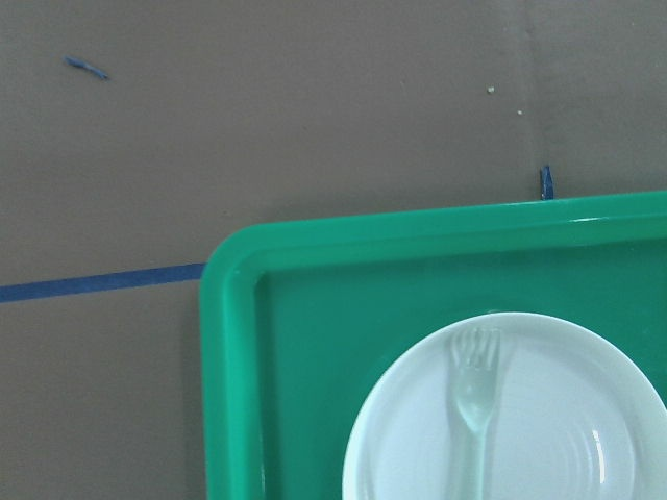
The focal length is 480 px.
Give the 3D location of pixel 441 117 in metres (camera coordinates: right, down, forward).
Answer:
(0.069, -0.086, 0.307)

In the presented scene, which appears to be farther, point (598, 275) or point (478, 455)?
point (598, 275)

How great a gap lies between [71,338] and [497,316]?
254 mm

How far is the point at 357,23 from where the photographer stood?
0.312 m

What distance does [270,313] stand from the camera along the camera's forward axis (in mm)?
291

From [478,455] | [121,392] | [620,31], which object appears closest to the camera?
[478,455]

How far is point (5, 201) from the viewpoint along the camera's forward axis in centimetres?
30.2

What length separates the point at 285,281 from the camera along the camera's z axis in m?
0.293

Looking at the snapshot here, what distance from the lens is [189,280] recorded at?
0.978 feet

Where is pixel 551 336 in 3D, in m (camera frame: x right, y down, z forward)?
(0.124, 0.048, 0.274)

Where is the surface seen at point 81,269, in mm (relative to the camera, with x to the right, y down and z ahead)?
(-155, 11, 299)

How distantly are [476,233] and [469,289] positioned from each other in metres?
0.042

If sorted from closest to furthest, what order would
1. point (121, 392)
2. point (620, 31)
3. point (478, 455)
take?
1. point (478, 455)
2. point (121, 392)
3. point (620, 31)

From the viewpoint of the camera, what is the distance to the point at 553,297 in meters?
0.297

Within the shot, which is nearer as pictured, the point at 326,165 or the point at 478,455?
the point at 478,455

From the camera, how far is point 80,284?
297mm

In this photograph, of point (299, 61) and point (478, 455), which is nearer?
point (478, 455)

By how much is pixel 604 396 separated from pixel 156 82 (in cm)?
32.9

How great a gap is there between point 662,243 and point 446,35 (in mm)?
189

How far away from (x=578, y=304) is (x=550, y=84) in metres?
0.141

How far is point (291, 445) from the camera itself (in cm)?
28.4

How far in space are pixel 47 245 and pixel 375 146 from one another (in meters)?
0.214

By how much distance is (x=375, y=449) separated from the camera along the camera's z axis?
10.64 inches
